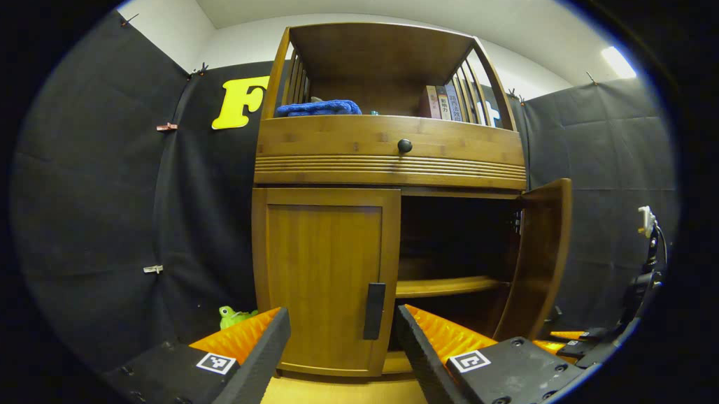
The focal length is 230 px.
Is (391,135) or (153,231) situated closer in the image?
(391,135)

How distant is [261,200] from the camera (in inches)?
15.72

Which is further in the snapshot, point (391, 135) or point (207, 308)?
point (207, 308)

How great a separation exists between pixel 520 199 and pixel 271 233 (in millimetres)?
513

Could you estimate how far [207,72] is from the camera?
2.676ft

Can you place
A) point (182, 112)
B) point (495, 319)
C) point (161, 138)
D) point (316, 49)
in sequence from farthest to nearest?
1. point (182, 112)
2. point (161, 138)
3. point (316, 49)
4. point (495, 319)

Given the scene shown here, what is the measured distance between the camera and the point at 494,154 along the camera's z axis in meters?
0.395

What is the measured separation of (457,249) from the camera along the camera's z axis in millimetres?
681

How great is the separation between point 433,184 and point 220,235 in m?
0.850

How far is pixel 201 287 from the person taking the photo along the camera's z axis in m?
0.777

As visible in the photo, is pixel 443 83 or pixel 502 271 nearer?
pixel 502 271

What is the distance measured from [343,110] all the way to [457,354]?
0.494m

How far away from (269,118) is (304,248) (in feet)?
1.100

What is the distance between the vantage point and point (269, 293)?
15.67 inches

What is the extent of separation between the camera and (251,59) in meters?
0.915

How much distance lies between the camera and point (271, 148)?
0.403 metres

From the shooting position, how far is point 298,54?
59.9 cm

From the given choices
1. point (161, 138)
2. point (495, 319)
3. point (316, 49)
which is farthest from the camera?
point (161, 138)

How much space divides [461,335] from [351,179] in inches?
13.35

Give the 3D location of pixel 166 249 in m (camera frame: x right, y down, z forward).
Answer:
(-0.863, 0.240, 0.706)

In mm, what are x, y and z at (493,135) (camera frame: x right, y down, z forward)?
(288, -159, 397)

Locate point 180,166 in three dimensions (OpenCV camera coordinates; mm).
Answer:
(-803, -193, 760)

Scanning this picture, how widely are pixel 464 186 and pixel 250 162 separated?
0.786m
